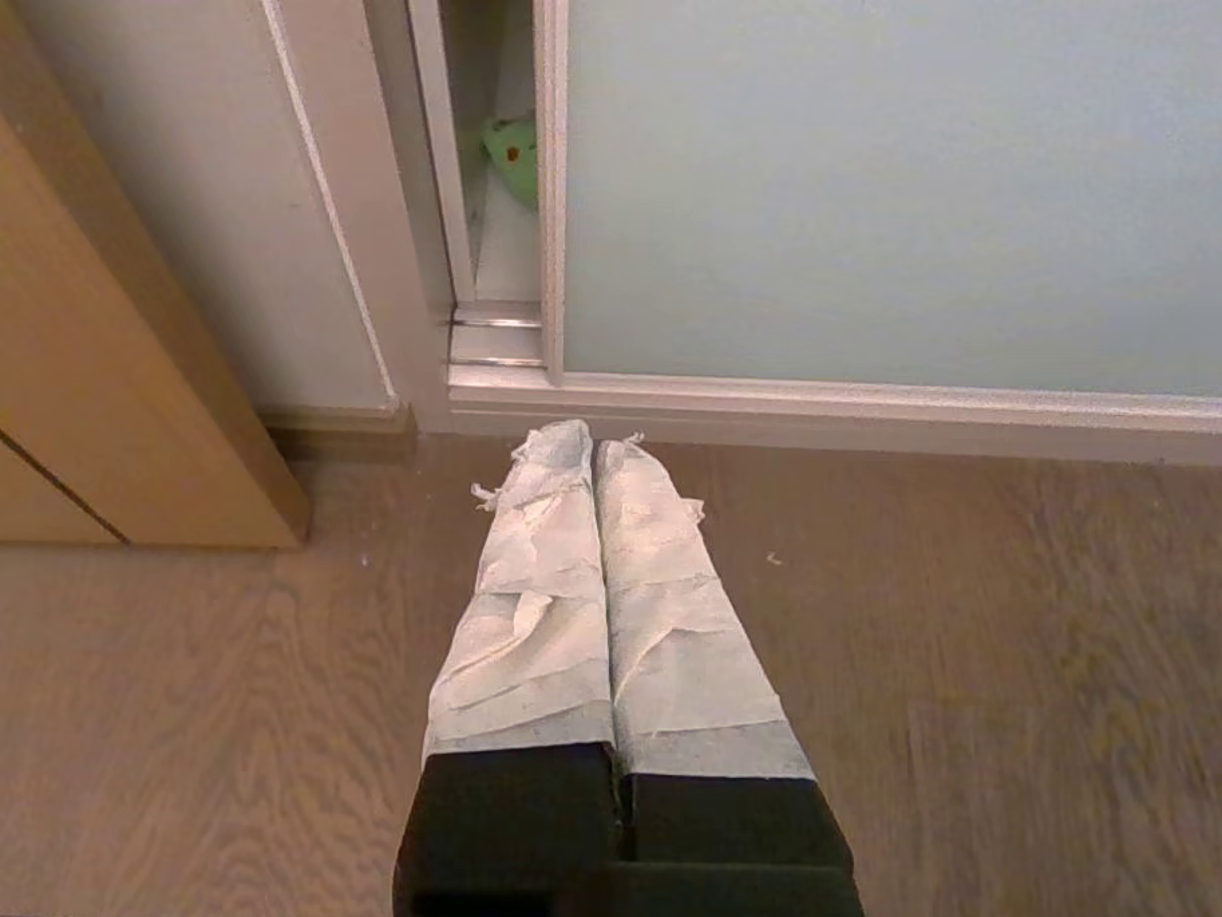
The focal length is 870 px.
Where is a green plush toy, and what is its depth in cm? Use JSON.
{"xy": [509, 135], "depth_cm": 76.9}
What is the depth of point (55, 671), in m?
0.74
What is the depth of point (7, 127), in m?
0.35
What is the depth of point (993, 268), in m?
0.60
